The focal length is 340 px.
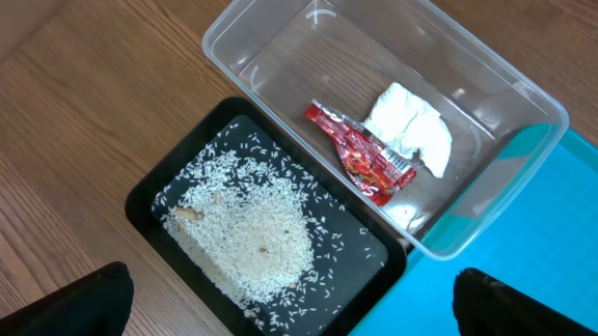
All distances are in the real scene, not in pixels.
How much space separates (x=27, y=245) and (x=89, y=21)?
306 mm

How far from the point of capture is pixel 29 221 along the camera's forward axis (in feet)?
1.373

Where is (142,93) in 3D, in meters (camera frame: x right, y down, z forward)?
(-0.204, -0.097, 0.434)

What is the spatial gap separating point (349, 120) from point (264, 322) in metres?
0.247

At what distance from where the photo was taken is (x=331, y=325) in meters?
0.379

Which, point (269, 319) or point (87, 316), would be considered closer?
point (87, 316)

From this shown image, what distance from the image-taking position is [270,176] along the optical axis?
40.6cm

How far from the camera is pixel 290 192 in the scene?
403mm

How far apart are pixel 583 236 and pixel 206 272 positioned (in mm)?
433

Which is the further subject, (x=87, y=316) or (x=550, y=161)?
(x=550, y=161)

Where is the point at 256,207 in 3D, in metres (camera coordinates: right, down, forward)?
(-0.050, 0.047, 0.402)

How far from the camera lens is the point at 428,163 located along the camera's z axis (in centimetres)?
37.4

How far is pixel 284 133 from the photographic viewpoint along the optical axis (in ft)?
1.324

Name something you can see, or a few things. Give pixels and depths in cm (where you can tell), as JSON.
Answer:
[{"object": "black tray", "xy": [159, 198], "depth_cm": 41.0}, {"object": "white napkin", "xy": [409, 129], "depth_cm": 37.0}, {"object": "clear tub", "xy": [273, 38]}]

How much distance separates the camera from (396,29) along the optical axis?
38.2cm

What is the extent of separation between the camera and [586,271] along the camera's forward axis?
0.376 metres

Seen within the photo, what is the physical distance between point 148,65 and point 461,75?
38.3 centimetres

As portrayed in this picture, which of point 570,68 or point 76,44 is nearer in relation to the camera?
point 570,68
